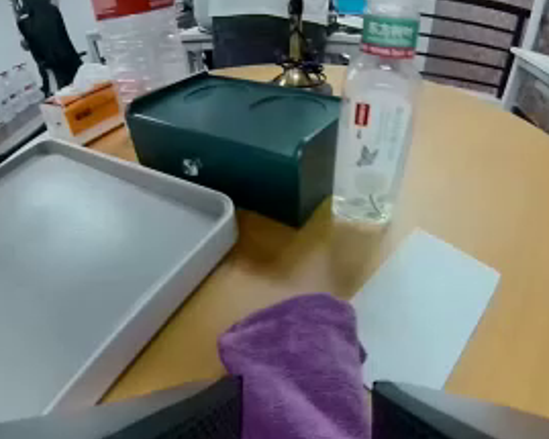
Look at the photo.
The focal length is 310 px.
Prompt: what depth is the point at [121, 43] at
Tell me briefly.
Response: Close to 36.2 cm.

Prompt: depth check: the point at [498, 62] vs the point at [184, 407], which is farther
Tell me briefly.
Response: I'd go with the point at [498, 62].

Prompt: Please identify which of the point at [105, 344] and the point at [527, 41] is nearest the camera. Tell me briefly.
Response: That would be the point at [105, 344].

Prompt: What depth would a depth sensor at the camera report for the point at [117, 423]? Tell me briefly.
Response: 6.6 cm.

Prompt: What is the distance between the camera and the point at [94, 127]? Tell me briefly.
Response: I'd say 45.0 cm.

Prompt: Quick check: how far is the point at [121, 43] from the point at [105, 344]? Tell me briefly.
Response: Just about 37.1 cm.

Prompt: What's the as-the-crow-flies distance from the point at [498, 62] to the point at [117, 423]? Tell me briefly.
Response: roughly 346.3 cm

